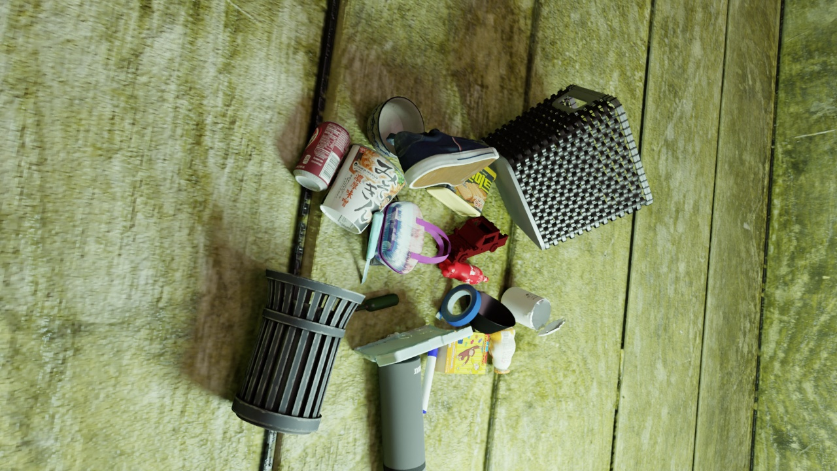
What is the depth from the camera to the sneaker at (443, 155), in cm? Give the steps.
Edge pixels: (398, 160), (498, 153)
Physical size across the view ~ 18.5 cm
Size in the image = sqrt((498 - 398)**2 + (160 - 153)**2) = 100 px
Focal length ~ 600 px
Depth = focal length * physical size / size in the image = 600 * 18.5 / 100 = 111.0 cm
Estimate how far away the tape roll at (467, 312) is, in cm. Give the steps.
Edge pixels: (471, 285), (450, 325)
Physical size across the view ~ 9.3 cm
Size in the image = sqrt((471 - 450)**2 + (325 - 285)**2) = 45 px
Depth = focal length * physical size / size in the image = 600 * 9.3 / 45 = 124.0 cm
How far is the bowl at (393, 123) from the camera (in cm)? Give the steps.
Edge pixels: (373, 146), (416, 105)
Physical size across the view ~ 11.2 cm
Size in the image = sqrt((416 - 373)**2 + (146 - 105)**2) = 59 px
Depth = focal length * physical size / size in the image = 600 * 11.2 / 59 = 113.9 cm
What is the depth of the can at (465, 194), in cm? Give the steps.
Edge pixels: (431, 196), (495, 173)
Physical size across the view ~ 14.3 cm
Size in the image = sqrt((495 - 431)**2 + (196 - 173)**2) = 68 px
Depth = focal length * physical size / size in the image = 600 * 14.3 / 68 = 126.2 cm
